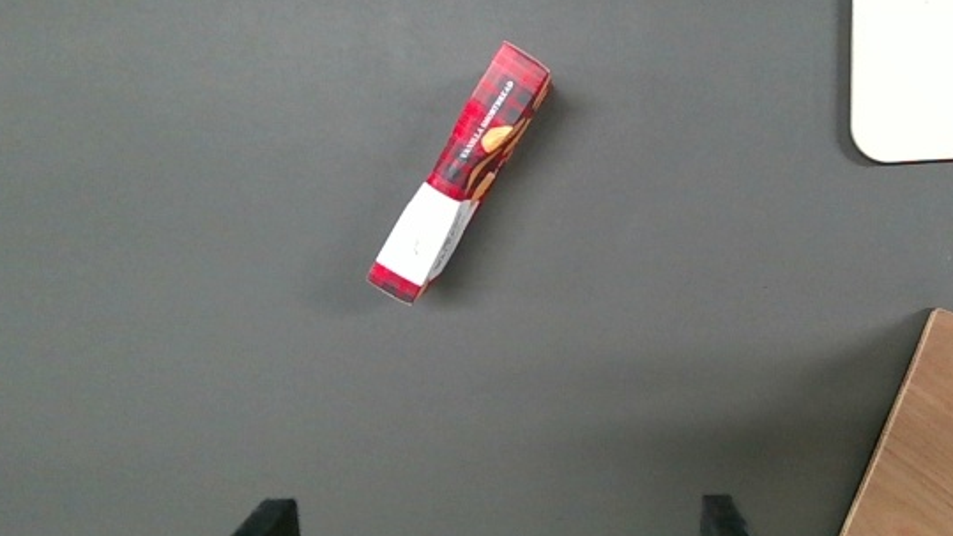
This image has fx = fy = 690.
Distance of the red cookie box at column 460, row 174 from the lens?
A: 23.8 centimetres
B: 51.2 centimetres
B

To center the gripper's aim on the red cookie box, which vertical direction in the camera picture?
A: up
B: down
A

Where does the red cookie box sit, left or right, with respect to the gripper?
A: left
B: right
A

